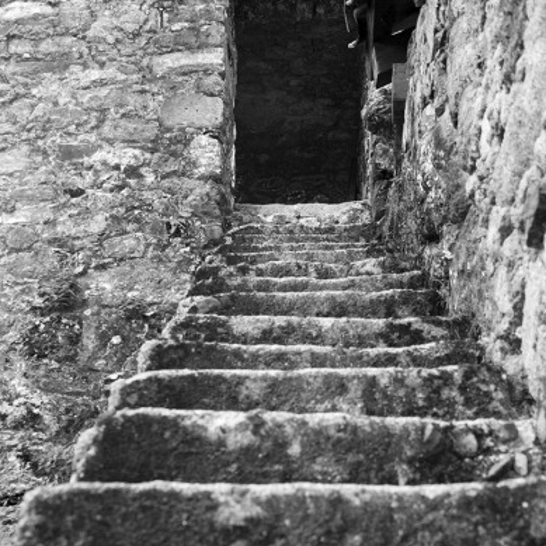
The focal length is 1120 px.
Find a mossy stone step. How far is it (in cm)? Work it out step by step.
Location: (296, 447)
Edge pixels: (77, 447), (536, 451)
Apparent span = √((536 - 77)² + (451 - 447)²) = 459 px
Physical span ≈ 98.9 cm
Distance = focal length · physical span / apparent span = 1120 · 98.9 / 459 = 241.3 cm
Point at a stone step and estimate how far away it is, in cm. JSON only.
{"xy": [309, 525], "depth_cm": 219.7}
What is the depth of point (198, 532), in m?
2.187
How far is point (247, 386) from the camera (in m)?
2.685
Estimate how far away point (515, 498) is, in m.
2.209
